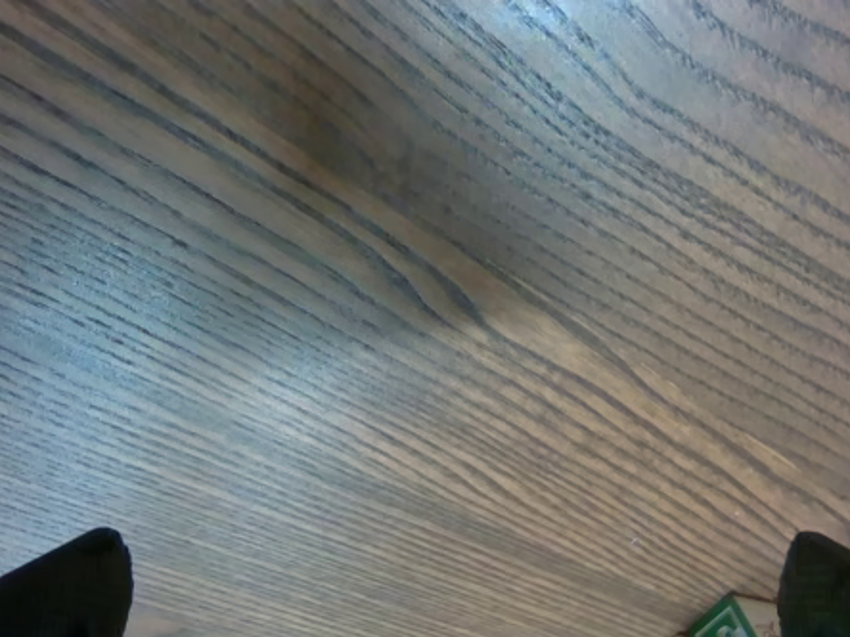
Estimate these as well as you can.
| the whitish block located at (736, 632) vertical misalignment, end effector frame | down: 5.2 inches |
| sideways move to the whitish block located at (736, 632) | right: 4.4 inches |
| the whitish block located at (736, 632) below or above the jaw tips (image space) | below |
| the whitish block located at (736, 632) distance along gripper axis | 3.8 inches |
